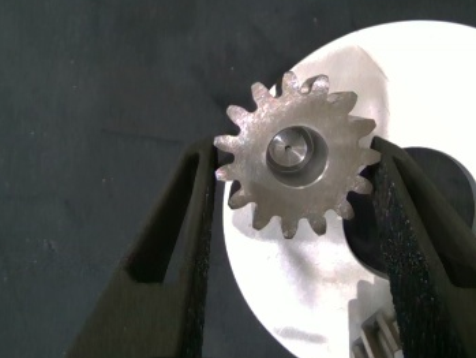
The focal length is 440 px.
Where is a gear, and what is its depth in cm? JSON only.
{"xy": [302, 157], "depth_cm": 12.2}
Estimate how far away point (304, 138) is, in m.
0.121
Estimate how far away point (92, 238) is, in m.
0.171
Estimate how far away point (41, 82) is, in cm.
16.4
